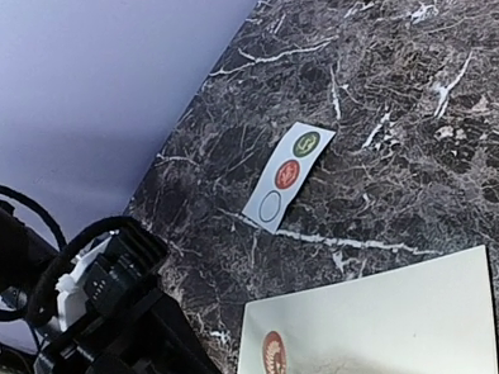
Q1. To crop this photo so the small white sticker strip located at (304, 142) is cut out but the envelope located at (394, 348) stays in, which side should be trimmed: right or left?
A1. Left

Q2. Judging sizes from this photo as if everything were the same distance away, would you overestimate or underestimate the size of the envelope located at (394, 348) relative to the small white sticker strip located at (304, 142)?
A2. Overestimate

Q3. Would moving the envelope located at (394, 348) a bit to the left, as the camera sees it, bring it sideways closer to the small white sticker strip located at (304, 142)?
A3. Yes

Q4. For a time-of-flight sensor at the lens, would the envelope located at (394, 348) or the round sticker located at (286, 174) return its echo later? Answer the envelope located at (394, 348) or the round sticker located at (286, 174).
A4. The round sticker

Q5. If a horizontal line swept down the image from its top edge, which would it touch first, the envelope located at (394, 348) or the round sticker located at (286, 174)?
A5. The round sticker

